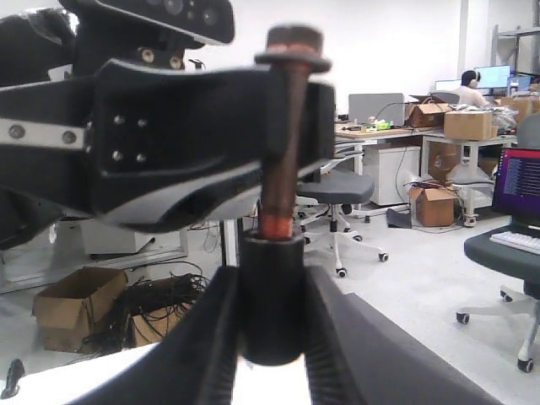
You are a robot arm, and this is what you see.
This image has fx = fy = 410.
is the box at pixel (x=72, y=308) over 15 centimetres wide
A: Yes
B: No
A
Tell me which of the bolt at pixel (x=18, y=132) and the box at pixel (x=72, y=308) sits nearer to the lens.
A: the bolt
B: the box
A
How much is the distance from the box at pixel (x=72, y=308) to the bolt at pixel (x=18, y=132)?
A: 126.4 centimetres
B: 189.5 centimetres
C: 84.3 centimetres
B
